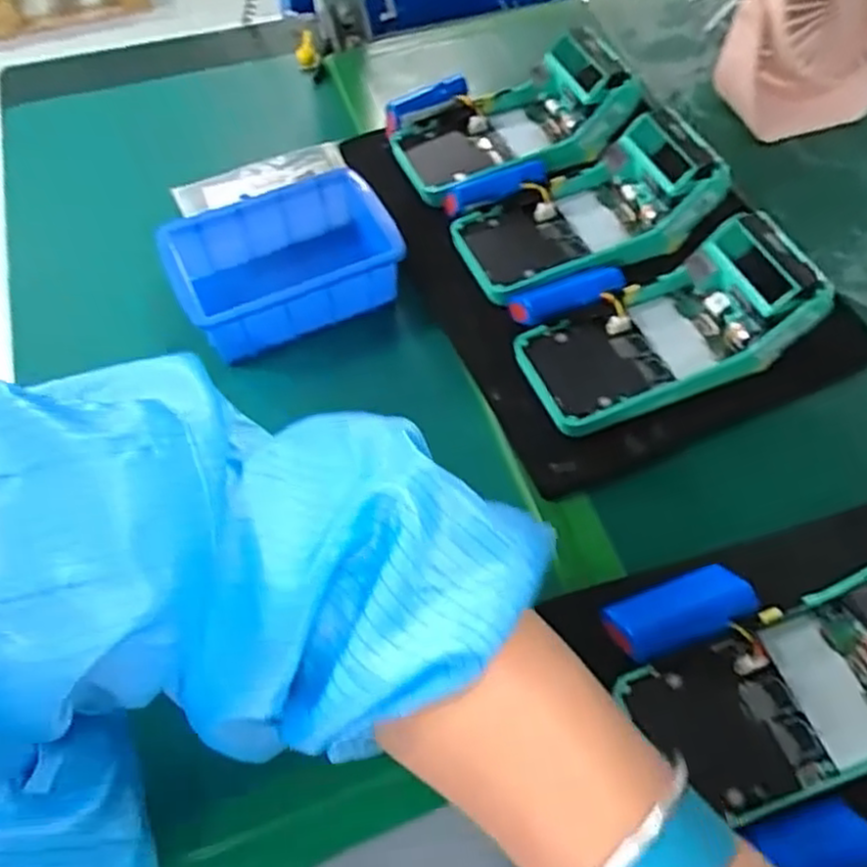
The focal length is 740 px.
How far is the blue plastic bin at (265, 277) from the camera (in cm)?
50.4
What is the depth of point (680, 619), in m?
0.354
